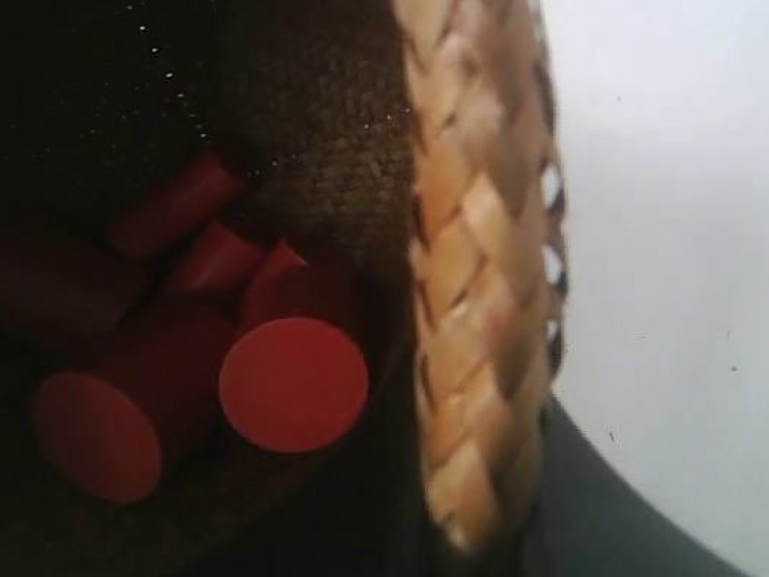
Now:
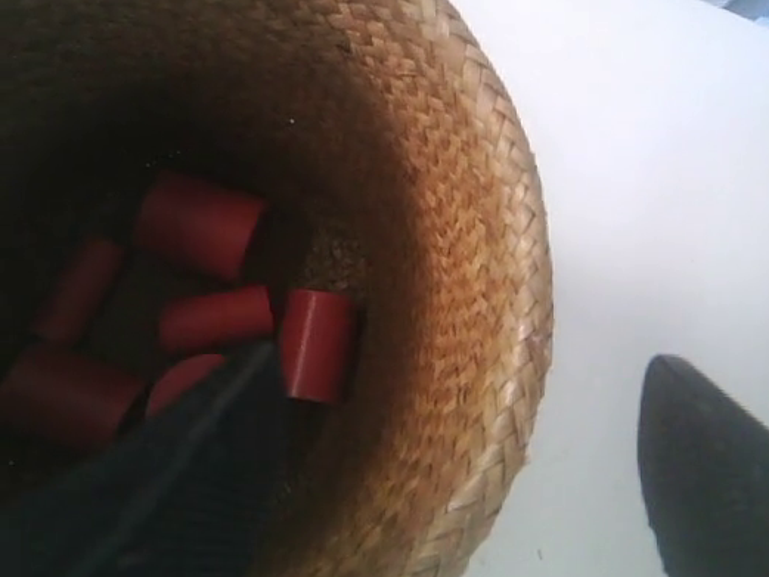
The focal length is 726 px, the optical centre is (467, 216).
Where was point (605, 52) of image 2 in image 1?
out of view
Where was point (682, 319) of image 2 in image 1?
out of view
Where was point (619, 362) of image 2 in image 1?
[716, 235]
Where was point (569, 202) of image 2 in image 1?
[672, 43]
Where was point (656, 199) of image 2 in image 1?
out of view
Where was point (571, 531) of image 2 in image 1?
[647, 415]
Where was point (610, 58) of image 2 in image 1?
out of view
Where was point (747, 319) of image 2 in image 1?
out of view
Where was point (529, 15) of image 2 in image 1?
out of view
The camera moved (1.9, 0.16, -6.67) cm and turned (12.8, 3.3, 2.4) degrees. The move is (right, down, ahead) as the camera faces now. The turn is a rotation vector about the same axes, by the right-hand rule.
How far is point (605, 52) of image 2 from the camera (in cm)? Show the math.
In image 1: out of view, so can't triangulate
Depth ≈ 52.4 cm
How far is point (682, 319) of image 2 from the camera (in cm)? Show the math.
In image 1: out of view, so can't triangulate
Depth ≈ 47.6 cm
